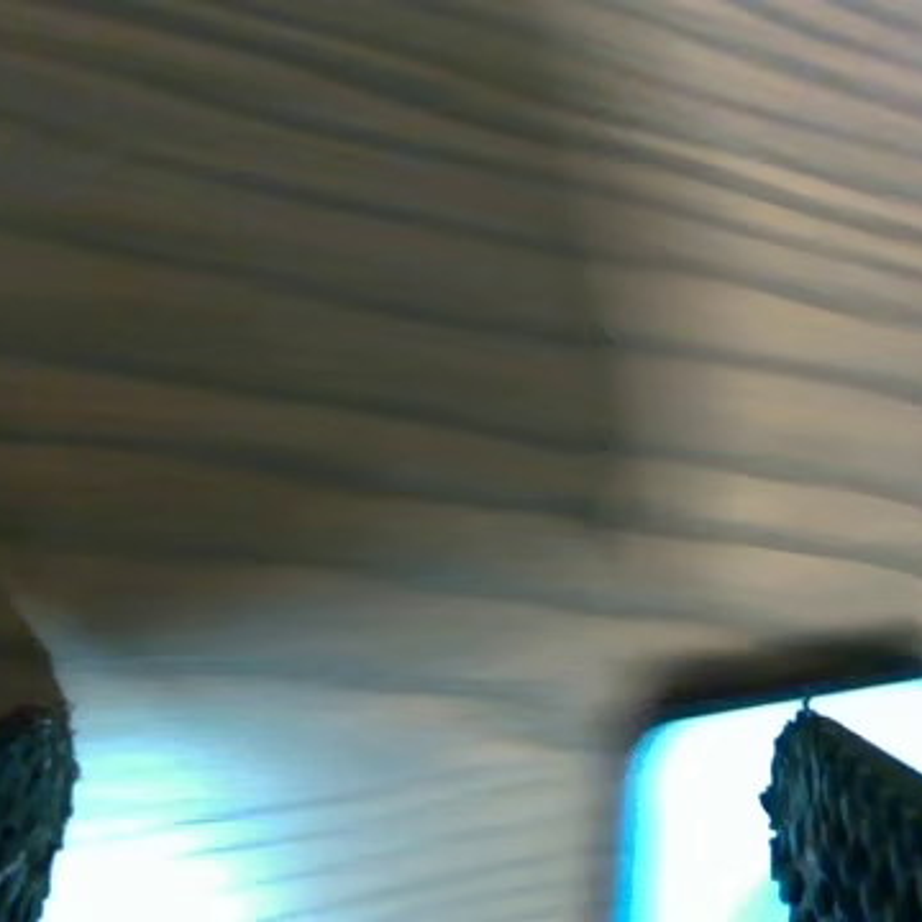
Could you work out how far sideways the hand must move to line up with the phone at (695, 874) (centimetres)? right 4.6
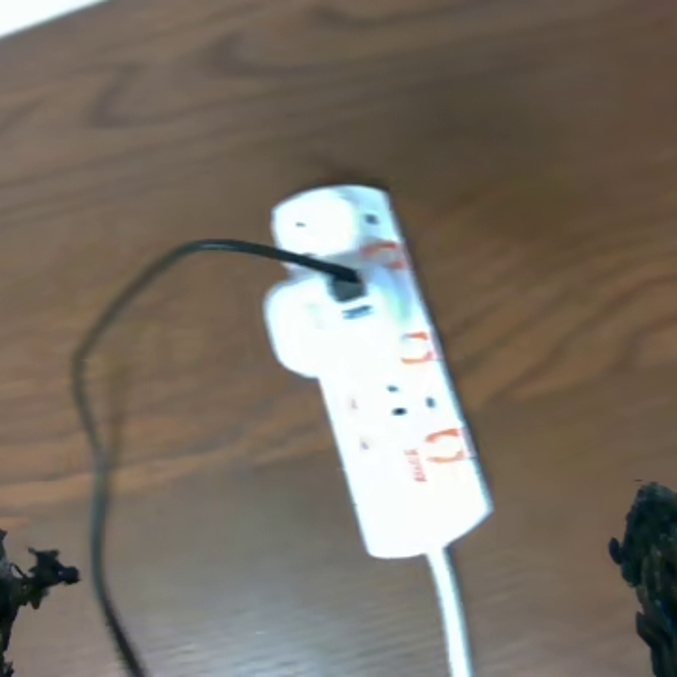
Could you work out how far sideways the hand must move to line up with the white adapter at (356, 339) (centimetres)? right 3.0
